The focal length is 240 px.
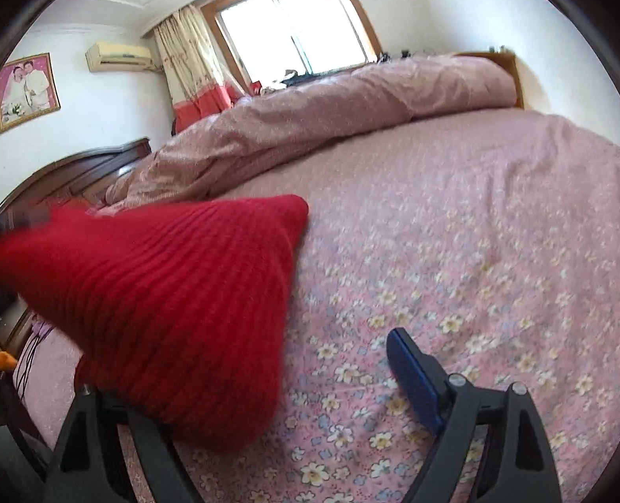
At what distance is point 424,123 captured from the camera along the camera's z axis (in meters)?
0.480

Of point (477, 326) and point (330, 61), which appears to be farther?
point (330, 61)

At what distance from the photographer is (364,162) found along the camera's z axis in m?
0.366

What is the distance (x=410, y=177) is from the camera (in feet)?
0.879

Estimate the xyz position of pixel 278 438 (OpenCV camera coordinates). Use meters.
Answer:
(-0.015, 0.090, 0.090)

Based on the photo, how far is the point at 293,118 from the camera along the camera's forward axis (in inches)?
18.38

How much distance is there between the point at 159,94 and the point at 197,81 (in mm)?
476

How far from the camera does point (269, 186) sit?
0.434 metres

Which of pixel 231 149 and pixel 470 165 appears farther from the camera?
pixel 231 149

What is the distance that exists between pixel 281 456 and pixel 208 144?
0.577m

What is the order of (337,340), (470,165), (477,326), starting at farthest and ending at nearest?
(470,165) > (337,340) > (477,326)

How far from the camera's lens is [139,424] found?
4.4 centimetres

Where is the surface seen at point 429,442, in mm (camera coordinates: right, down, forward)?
(51, 78, 67)

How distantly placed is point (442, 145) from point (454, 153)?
0.052m

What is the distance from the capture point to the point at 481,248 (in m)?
0.140

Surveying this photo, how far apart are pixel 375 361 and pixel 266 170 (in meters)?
0.504

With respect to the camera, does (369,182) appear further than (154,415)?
Yes

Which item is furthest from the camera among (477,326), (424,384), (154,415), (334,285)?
(334,285)

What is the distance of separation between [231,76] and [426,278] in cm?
281.3

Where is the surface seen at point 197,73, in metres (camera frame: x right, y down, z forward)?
(-1.130, -1.857, 1.792)

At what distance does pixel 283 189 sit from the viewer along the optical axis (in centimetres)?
38.8

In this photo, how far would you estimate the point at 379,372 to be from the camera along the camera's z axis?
0.106 m

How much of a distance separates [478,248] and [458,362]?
0.290ft
